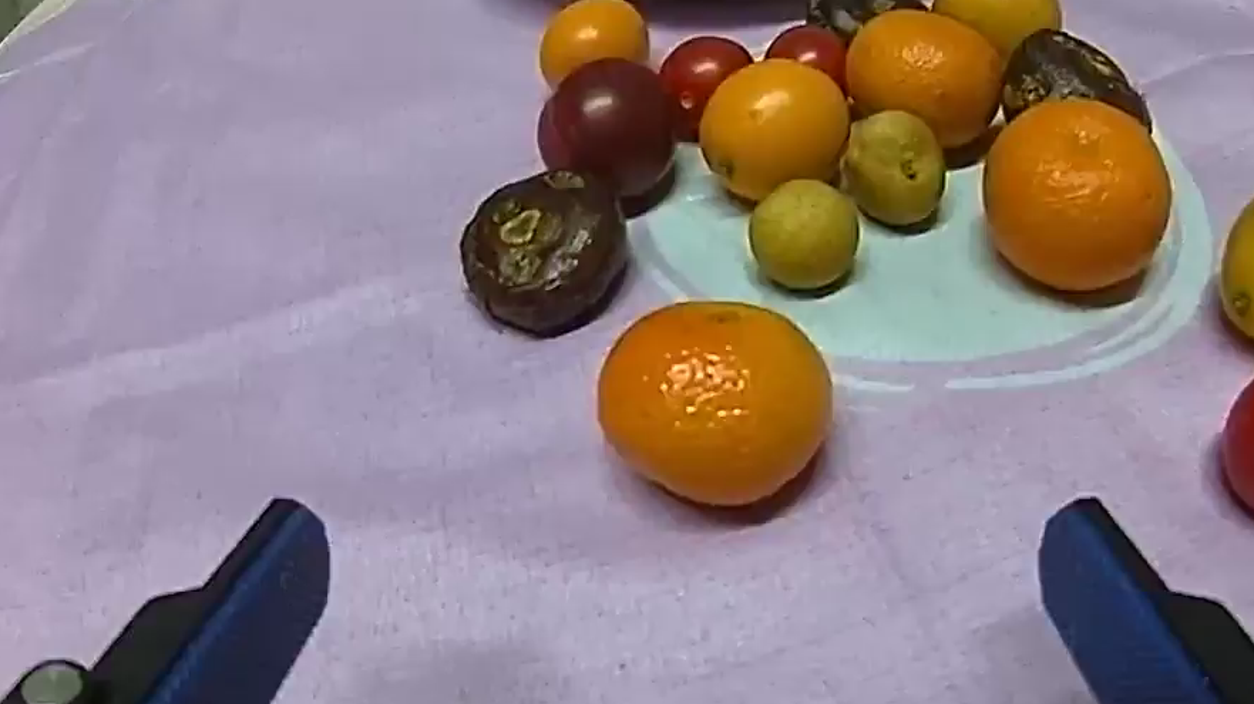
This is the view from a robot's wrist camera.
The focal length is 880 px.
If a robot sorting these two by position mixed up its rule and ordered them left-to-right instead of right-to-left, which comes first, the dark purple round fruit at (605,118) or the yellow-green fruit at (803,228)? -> The dark purple round fruit
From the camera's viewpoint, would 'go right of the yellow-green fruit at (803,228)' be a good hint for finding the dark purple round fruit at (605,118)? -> No
